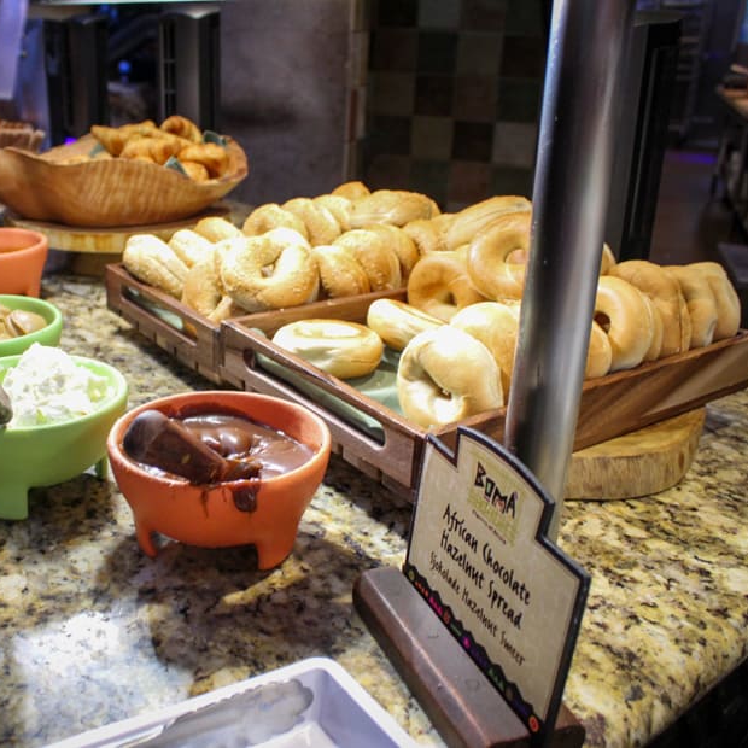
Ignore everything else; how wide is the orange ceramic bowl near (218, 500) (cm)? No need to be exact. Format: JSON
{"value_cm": 15}
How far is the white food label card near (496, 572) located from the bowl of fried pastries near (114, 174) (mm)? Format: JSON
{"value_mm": 996}
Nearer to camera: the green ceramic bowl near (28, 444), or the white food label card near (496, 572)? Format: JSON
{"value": "white food label card"}
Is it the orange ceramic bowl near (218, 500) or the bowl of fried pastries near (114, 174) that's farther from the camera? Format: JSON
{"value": "bowl of fried pastries"}
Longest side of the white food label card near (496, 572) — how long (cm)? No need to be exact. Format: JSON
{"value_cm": 20}
